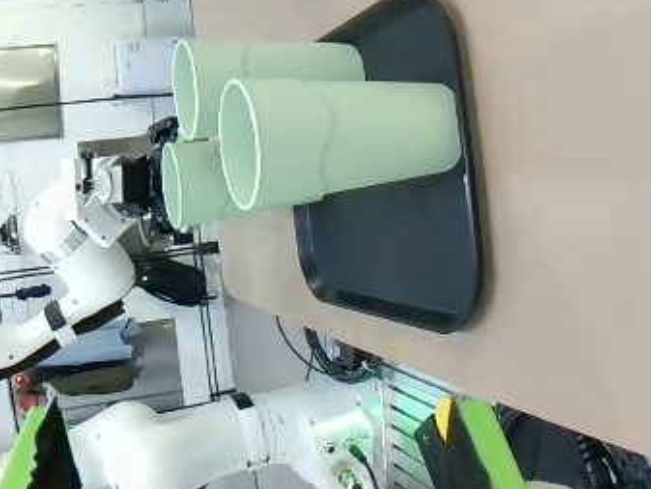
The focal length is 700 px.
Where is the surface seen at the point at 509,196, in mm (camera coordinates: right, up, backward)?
(123, 32, -459)

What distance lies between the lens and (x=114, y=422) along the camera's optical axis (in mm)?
921

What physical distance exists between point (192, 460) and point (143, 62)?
3754 mm

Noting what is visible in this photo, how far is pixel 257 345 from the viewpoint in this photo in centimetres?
397.6

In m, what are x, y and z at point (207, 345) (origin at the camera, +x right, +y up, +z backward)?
(-0.755, -0.654, -4.468)

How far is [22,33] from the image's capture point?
3979 millimetres

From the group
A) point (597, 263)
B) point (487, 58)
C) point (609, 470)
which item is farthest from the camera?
point (609, 470)

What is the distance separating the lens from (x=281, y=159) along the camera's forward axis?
0.425 m

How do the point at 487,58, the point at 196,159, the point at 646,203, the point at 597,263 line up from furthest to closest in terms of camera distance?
the point at 196,159 → the point at 487,58 → the point at 597,263 → the point at 646,203

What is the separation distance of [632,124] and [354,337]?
1.359 feet

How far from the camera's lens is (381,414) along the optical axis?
3.183 feet

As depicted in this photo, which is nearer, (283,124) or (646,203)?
(646,203)

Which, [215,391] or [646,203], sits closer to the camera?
[646,203]

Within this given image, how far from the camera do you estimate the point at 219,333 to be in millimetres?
4500

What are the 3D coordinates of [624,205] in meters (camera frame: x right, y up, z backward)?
(0.166, 0.020, -0.363)

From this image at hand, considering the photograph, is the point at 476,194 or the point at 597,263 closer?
the point at 597,263

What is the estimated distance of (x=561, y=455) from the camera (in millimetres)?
625

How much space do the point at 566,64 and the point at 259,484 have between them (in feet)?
14.912

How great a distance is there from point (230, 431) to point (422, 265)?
516 millimetres

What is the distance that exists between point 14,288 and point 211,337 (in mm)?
1298

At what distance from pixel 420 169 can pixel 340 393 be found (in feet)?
1.910

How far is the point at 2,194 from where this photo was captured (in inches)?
155.61

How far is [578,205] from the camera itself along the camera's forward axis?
39.7cm
